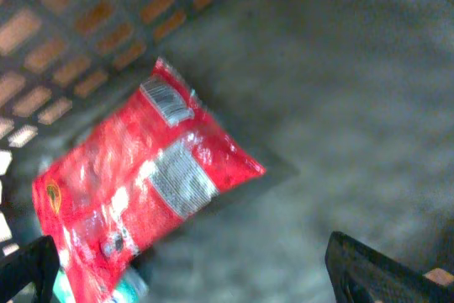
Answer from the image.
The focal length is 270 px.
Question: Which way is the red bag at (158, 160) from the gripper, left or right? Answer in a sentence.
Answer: The side of the gripper that the red bag at (158, 160) is on is the left.

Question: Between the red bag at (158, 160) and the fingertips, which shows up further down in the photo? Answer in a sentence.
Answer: The fingertips are further down in the photo.

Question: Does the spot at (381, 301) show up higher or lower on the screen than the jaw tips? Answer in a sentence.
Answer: In the picture, the spot at (381, 301) appears lower than the jaw tips.

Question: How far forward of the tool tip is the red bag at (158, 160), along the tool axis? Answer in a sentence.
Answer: Moving straight along its axis, the tool tip reaches the level of the red bag at (158, 160) after 8.3 centimetres.

